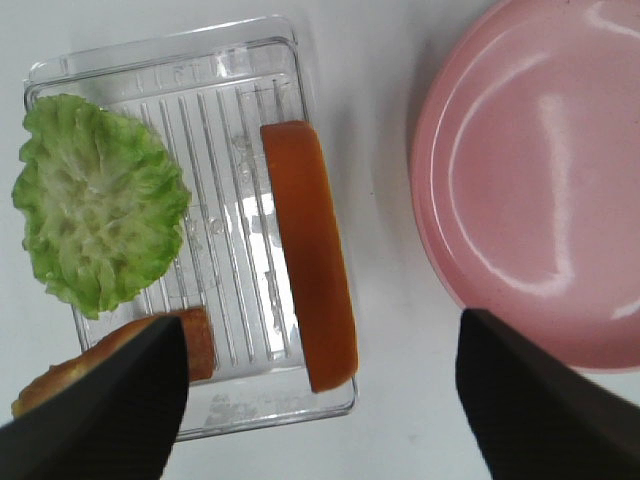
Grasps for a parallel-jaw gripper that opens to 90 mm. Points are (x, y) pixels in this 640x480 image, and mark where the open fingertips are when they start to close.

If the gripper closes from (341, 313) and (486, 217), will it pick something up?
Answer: No

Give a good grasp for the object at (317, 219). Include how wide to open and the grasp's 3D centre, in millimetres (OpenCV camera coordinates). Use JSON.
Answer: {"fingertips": [[261, 259], [370, 238]], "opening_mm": 41, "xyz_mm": [-1, 12, 184]}

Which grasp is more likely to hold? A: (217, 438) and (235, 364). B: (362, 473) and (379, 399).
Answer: A

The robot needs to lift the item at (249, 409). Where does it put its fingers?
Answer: [[186, 421], [331, 382]]

